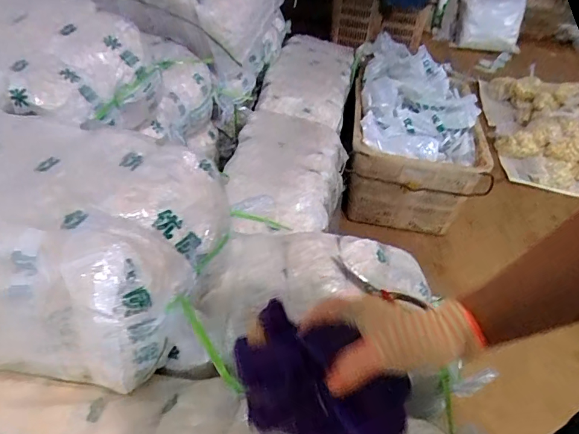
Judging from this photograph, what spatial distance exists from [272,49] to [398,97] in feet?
1.599

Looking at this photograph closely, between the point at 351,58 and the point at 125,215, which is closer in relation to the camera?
the point at 125,215

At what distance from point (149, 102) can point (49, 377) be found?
1.837 feet

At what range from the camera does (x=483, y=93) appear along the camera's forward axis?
257.6cm

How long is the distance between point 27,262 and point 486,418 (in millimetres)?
532

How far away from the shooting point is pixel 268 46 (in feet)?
4.539

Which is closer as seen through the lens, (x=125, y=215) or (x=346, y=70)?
(x=125, y=215)

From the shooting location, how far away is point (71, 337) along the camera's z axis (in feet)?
1.388

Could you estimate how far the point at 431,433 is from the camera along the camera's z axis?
0.466 meters

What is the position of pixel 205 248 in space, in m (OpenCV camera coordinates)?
(-0.100, 0.038, 0.509)

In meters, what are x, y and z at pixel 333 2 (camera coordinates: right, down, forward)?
(0.202, -0.978, 1.943)

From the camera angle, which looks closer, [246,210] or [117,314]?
[117,314]

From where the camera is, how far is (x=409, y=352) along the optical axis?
0.359 meters

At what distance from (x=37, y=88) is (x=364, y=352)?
0.661 metres

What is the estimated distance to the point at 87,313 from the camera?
39.8 centimetres

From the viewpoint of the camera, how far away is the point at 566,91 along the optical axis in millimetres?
2200

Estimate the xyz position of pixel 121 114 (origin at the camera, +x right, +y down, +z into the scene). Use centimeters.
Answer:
(-31.4, -19.1, 79.8)

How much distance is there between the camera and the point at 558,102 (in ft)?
7.316

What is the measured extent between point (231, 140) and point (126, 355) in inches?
41.52

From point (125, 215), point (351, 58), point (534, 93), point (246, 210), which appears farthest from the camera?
point (534, 93)

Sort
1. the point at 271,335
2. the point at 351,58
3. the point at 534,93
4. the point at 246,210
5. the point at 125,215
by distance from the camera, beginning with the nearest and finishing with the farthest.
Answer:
1. the point at 271,335
2. the point at 125,215
3. the point at 246,210
4. the point at 351,58
5. the point at 534,93

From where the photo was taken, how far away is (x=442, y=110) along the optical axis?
1.488 meters

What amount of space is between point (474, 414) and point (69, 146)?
0.589m
